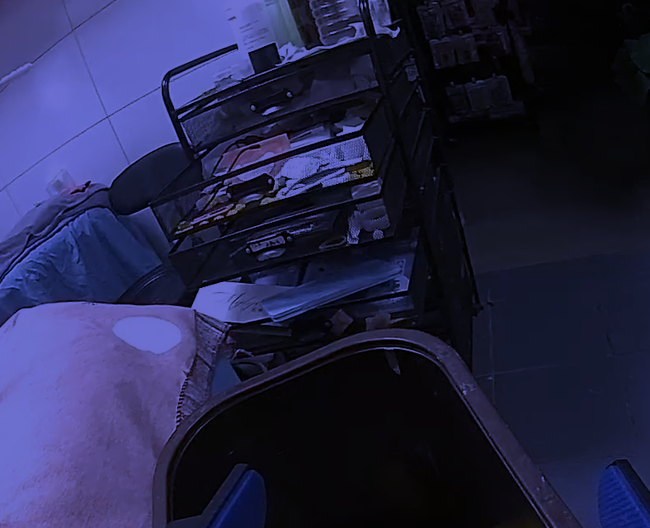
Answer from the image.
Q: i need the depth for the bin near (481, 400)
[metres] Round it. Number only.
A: 0.3
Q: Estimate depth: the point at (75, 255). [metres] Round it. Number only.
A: 1.2
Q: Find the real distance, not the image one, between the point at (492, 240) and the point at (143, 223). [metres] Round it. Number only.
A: 1.2
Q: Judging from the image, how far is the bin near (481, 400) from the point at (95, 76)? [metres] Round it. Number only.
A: 1.4
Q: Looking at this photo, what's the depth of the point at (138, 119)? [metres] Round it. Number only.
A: 1.3
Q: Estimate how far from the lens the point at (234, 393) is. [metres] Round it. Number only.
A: 0.3
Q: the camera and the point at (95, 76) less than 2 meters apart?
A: yes
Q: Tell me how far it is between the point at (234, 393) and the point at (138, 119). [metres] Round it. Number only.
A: 1.2
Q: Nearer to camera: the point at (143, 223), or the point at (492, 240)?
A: point at (143, 223)
